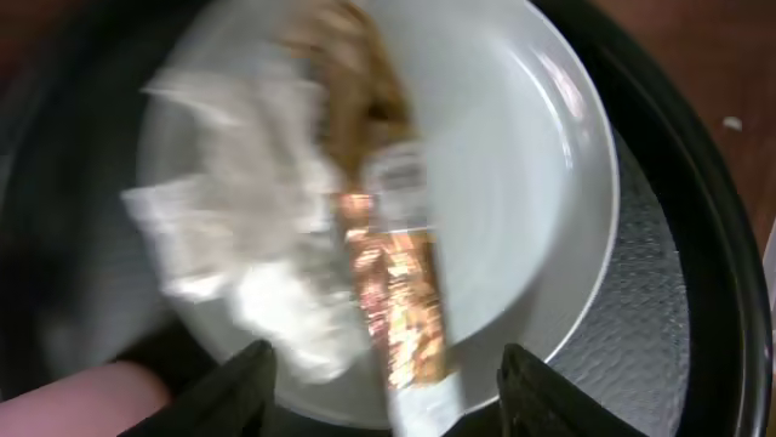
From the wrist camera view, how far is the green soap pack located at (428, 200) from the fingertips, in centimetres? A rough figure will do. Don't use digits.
No green soap pack in this image.
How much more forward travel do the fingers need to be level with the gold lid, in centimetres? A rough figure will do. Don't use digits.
Not visible.
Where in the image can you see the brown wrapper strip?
(394, 291)
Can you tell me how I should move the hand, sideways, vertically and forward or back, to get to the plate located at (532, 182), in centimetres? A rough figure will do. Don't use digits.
Right by six centimetres, up by one centimetre, forward by nine centimetres.
